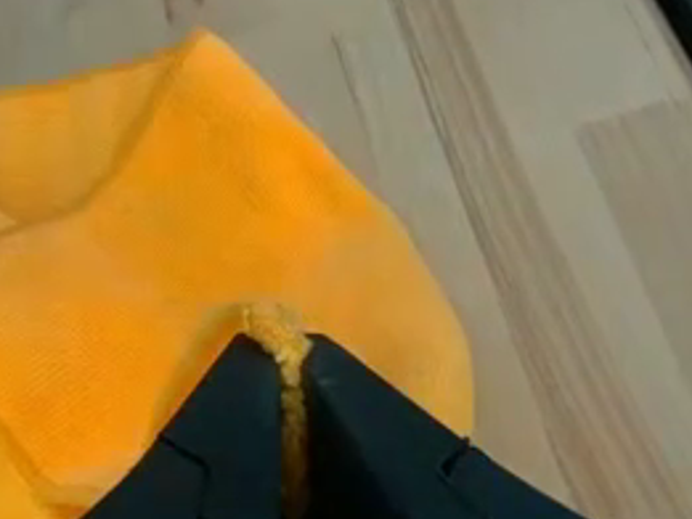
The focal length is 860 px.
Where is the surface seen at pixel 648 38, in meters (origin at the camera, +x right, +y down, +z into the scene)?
(0.114, -0.086, 0.350)

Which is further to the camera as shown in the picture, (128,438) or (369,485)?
(128,438)

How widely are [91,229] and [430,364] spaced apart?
133 mm

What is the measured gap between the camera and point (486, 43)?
356 mm

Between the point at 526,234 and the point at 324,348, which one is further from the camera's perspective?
the point at 526,234

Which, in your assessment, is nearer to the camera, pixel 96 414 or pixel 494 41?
pixel 96 414

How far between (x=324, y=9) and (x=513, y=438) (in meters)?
0.20

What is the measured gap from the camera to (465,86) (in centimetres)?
34.9

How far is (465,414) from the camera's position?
292 mm

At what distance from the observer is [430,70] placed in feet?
1.16

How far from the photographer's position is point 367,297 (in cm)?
30.7

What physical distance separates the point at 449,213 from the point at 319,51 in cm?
9.3

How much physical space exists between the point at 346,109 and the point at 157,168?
80mm

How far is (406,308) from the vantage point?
0.30 m

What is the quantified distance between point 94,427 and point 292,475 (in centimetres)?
22.4

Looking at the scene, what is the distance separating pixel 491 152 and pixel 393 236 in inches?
2.08

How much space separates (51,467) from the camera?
0.943ft

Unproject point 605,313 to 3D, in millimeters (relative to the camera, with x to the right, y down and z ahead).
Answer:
(85, 18, 306)

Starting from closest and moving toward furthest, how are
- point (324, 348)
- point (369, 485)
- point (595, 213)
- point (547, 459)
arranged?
point (369, 485), point (324, 348), point (547, 459), point (595, 213)

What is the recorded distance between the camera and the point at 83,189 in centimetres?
32.9

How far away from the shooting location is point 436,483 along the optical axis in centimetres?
7.0

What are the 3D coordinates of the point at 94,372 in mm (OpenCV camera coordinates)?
(-89, 40, 296)

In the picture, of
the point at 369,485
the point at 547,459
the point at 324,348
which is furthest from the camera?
the point at 547,459
